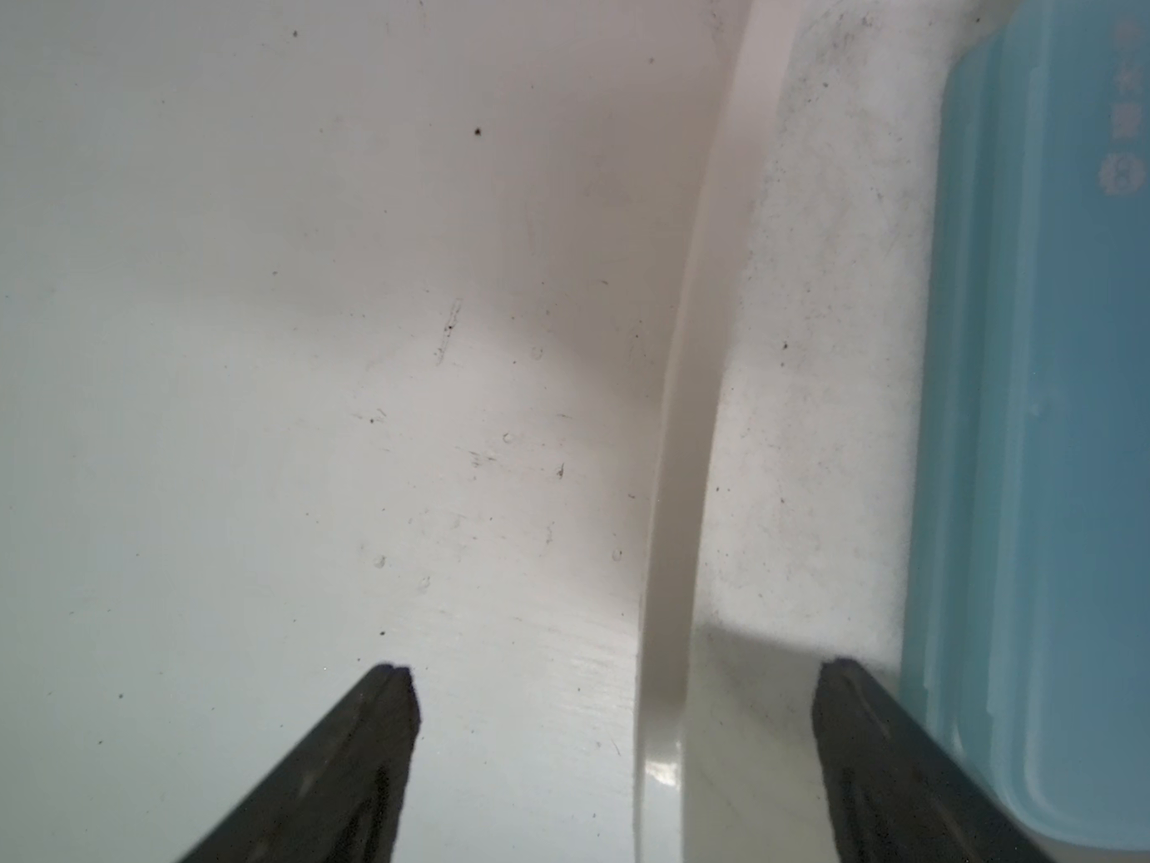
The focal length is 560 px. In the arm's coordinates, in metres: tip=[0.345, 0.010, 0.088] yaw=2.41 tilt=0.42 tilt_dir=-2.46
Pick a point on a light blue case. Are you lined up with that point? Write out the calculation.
Light blue case: at (1075, 282)
Where the gripper would land: (605, 528)
Gap right in the picture ≈ 0.111 m
Gap up in the picture ≈ 0.067 m
Picture right, in the arm's axes = (cos(yaw), sin(yaw)) = (cos(2.41), sin(2.41)) = (-0.744, 0.668)
Picture up, in the arm's axes = (-sin(yaw), cos(yaw)) = (-0.668, -0.744)
Move = gap right × picture right + gap up × picture up = 0.111 × (-0.744, 0.668) + 0.067 × (-0.668, -0.744) = (-0.127, 0.024) m
New position = tip + move = (0.345, 0.010) + (-0.127, 0.024) = (0.218, 0.034) m
Length of the move = √((-0.127)² + 0.024²) = 0.129 m
Lined up (within 0.02 m)? 0.129 ≥ 0.02, so no
